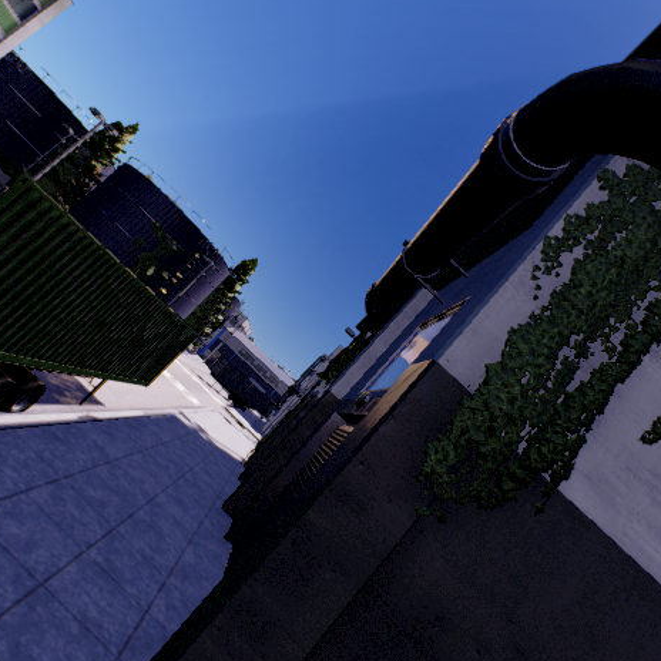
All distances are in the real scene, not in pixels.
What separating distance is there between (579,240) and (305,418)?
10.6 metres

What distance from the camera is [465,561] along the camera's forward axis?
206 inches

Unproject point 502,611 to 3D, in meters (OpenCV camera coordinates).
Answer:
(1.94, 3.20, 5.18)

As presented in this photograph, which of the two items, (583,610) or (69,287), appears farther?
(69,287)

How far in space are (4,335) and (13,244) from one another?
6.35ft

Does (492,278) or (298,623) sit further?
(492,278)

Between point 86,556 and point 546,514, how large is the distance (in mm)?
6253

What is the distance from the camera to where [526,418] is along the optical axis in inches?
190

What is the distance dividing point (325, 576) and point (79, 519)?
15.5 ft

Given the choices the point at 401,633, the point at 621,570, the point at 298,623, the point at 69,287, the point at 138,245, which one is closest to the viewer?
the point at 298,623

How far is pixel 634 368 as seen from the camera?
5788 mm

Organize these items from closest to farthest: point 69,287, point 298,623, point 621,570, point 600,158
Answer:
point 298,623 → point 621,570 → point 600,158 → point 69,287

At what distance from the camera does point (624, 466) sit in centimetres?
564

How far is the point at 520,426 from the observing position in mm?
4799

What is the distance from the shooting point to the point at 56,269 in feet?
21.8

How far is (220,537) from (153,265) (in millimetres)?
44669

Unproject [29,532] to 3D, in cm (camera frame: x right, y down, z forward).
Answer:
(-399, 266, 593)

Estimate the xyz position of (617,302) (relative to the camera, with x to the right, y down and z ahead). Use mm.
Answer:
(3300, -319, 5314)

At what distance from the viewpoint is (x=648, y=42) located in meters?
5.92

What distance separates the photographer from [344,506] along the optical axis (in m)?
4.68

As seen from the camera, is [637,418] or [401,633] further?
[637,418]

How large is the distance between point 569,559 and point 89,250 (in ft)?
25.3

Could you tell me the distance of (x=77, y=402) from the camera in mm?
12566
